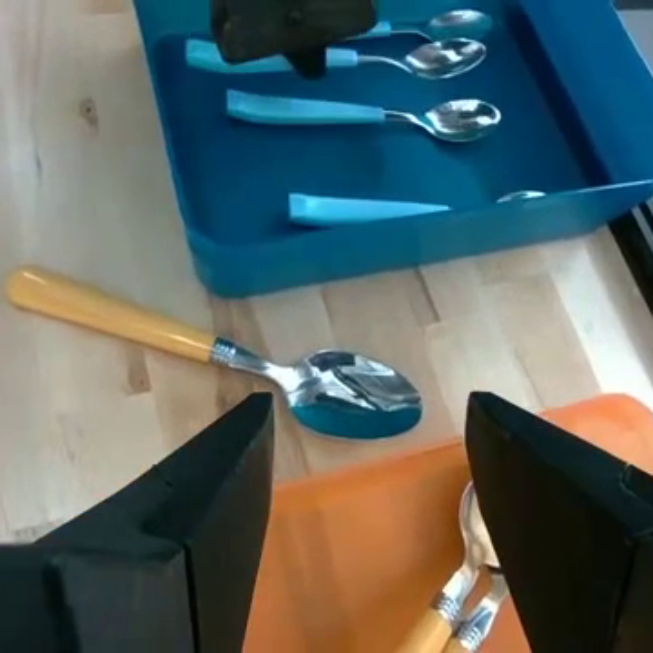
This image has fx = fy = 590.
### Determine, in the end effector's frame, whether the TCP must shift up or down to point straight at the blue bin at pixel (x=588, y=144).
Up.

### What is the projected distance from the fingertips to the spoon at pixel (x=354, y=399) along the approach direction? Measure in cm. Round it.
13 centimetres.

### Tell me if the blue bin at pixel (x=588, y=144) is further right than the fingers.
Yes.

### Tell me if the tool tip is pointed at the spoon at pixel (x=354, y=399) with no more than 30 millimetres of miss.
No.

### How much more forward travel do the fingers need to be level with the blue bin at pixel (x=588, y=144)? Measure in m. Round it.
0.27 metres.

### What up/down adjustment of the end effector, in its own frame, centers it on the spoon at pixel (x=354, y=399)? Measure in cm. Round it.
Down 7 centimetres.

